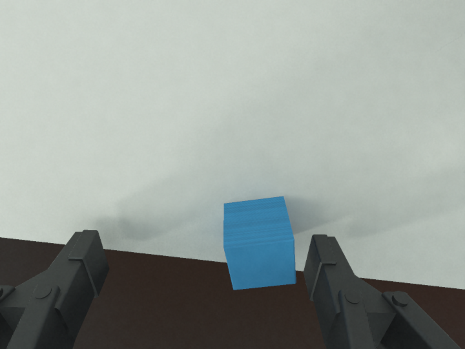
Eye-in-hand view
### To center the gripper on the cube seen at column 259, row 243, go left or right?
right

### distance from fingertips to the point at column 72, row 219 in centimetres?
5.7 centimeters

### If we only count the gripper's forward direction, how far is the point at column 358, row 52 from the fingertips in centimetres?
1.0 centimeters

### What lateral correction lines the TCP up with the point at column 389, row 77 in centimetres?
right: 5.9 centimeters

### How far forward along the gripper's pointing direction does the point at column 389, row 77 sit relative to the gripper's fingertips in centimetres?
1.0 centimeters

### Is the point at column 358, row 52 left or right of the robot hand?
right

